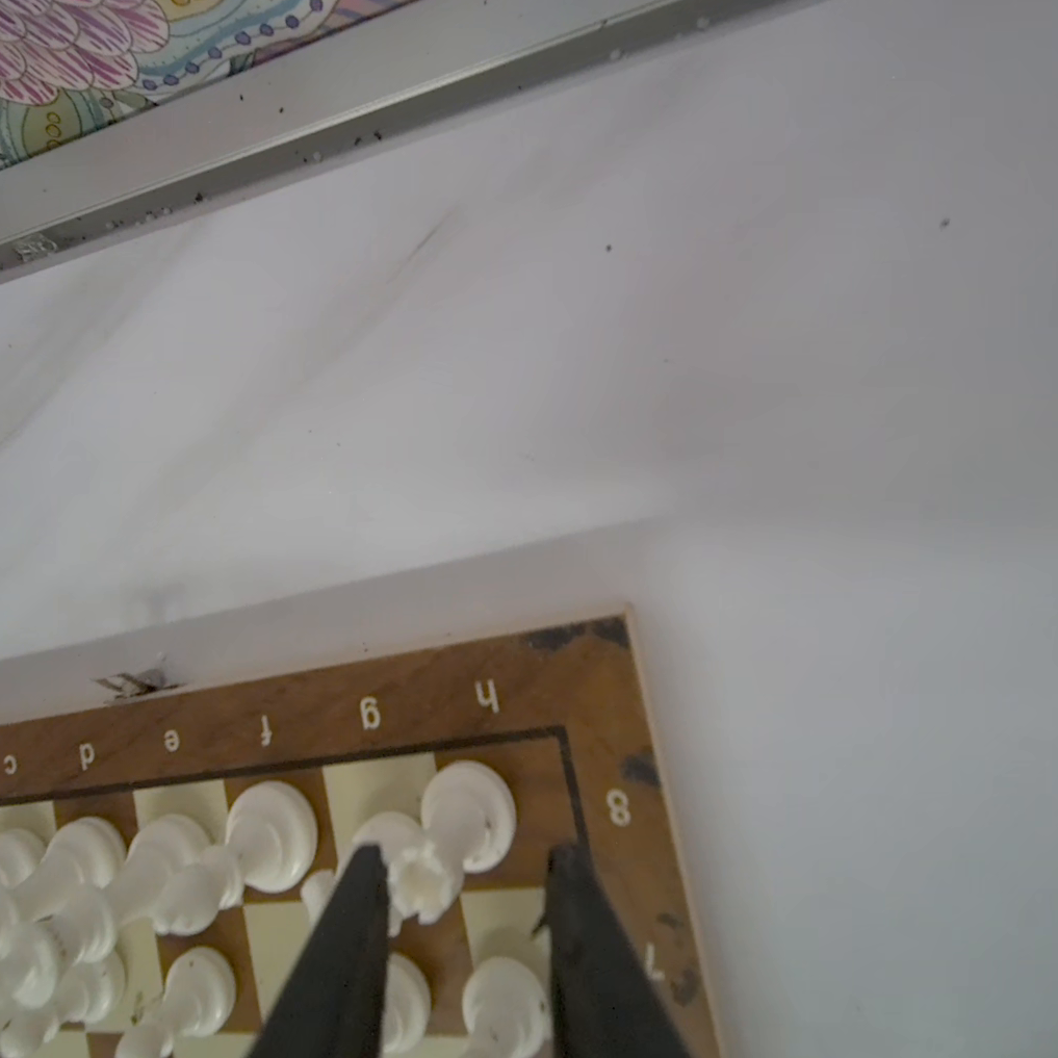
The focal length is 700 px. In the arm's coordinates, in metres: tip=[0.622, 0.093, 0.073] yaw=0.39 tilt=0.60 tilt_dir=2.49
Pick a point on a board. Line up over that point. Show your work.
Board: pixel (531, 703)
Going straight down, the gripper lands at: (515, 789)
Offset right in the image ≈ 0.002 m
Offset up in the image ≈ 0.013 m
Image right, in the arm's axes = (cos(yaw), sin(yaw)) = (cos(0.39), sin(0.39)) = (0.925, 0.380)
Image up, in the arm's axes = (-sin(yaw), cos(yaw)) = (-0.380, 0.925)
Move = offset right · image right + offset up · image up = 0.002 · (0.925, 0.380) + 0.013 · (-0.380, 0.925) = (-0.003, 0.013) m
Target = tip + move = (0.622, 0.093) + (-0.003, 0.013) = (0.619, 0.106) m
Length of the move = √((-0.003)² + 0.013²) = 0.013 m
Lined up already (within 0.02 m)? 0.013 < 0.02, so yes
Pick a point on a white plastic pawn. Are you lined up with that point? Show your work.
White plastic pawn: pixel (198, 998)
Going straight down, the gripper lands at: (515, 789)
Offset right in the image ≈ -0.068 m
Offset up in the image ≈ -0.047 m
Image right, in the arm's axes = (cos(yaw), sin(yaw)) = (cos(0.39), sin(0.39)) = (0.925, 0.380)
Image up, in the arm's axes = (-sin(yaw), cos(yaw)) = (-0.380, 0.925)
Move = offset right · image right + offset up · image up = -0.068 · (0.925, 0.380) + (-0.047) · (-0.380, 0.925) = (-0.045, -0.069) m
Target = tip + move = (0.622, 0.093) + (-0.045, -0.069) = (0.577, 0.024) m
Length of the move = √((-0.045)² + (-0.069)²) = 0.082 m
Lined up (within 0.02 m)? 0.082 ≥ 0.02, so no
